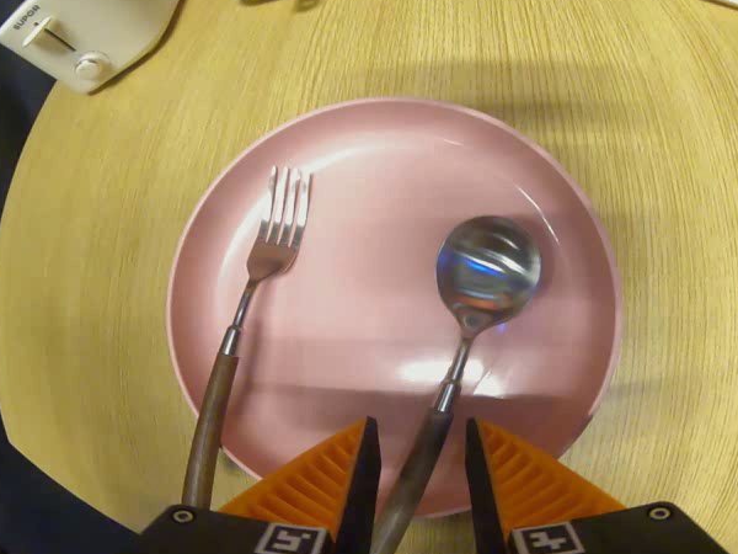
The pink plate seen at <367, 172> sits 20.5 centimetres from the camera.
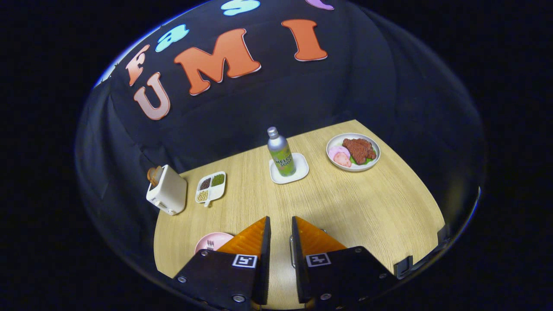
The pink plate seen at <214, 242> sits 34.5 centimetres from the camera.
